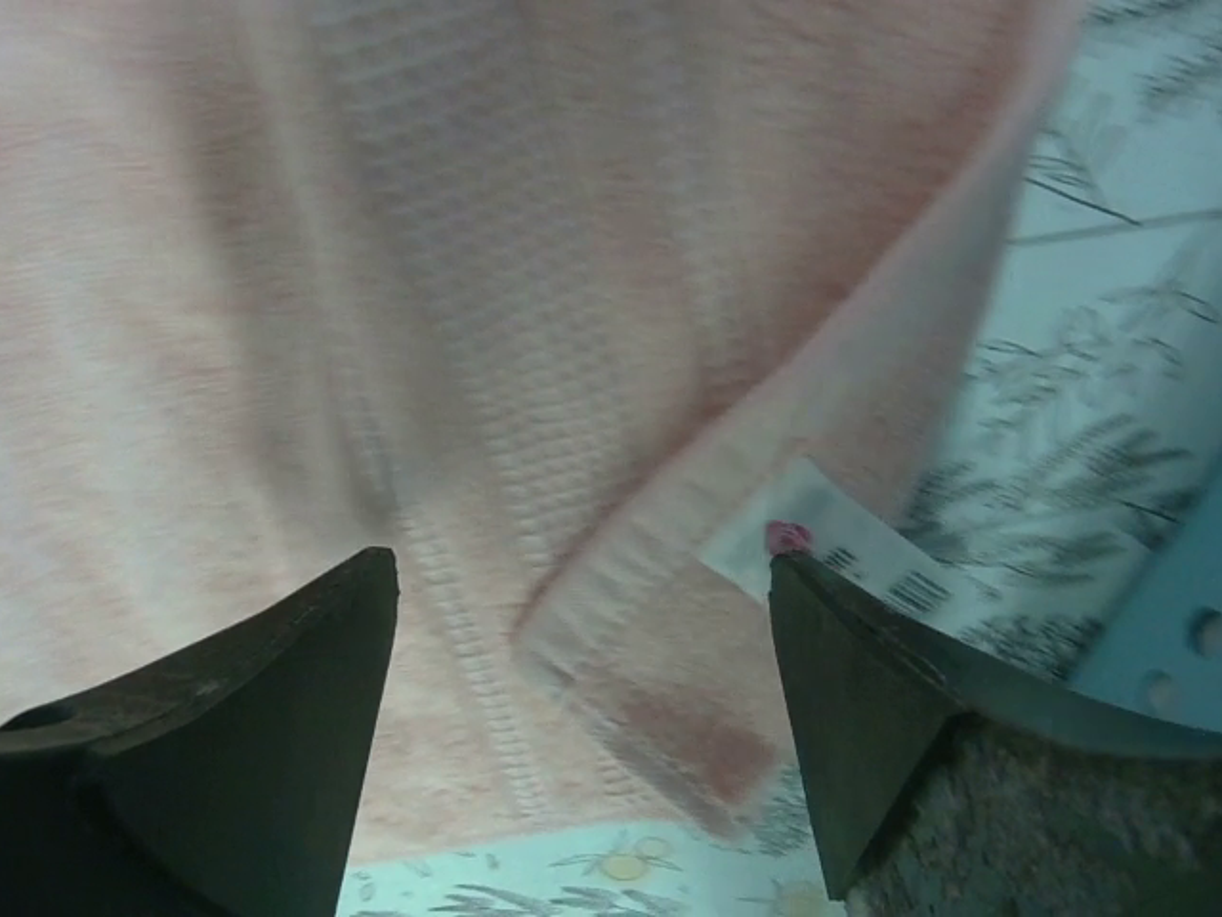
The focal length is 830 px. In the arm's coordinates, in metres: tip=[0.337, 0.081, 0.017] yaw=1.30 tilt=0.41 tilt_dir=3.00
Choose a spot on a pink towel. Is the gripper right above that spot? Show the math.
Pink towel: pixel (272, 281)
Going straight down, the gripper lands at: (586, 518)
Gap right in the image: about -0.055 m
Gap up in the image: about 0.046 m
Image right, in the arm's axes = (cos(yaw), sin(yaw)) = (cos(1.30), sin(1.30)) = (0.267, 0.964)
Image up, in the arm's axes = (-sin(yaw), cos(yaw)) = (-0.964, 0.267)
Move = gap right * image right + gap up * image up = -0.055 * (0.267, 0.964) + 0.046 * (-0.964, 0.267) = (-0.059, -0.041) m
New position = tip + move = (0.337, 0.081) + (-0.059, -0.041) = (0.278, 0.040) m
Distance to move = sqrt((-0.059)^2 + (-0.041)^2) = 0.072 m
Lined up (within 0.02 m)? 0.072 >= 0.02, so no
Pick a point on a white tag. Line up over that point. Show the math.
White tag: pixel (800, 514)
Going straight down, the gripper lands at: (586, 518)
Gap right in the image: about 0.042 m
Gap up in the image: about 0.003 m
Image right, in the arm's axes = (cos(yaw), sin(yaw)) = (cos(1.30), sin(1.30)) = (0.267, 0.964)
Image up, in the arm's axes = (-sin(yaw), cos(yaw)) = (-0.964, 0.267)
Move = gap right * image right + gap up * image up = 0.042 * (0.267, 0.964) + 0.003 * (-0.964, 0.267) = (0.008, 0.041) m
New position = tip + move = (0.337, 0.081) + (0.008, 0.041) = (0.345, 0.122) m
Distance to move = sqrt(0.008^2 + 0.041^2) = 0.042 m
Already lined up (within 0.02 m)? 0.042 >= 0.02, so no
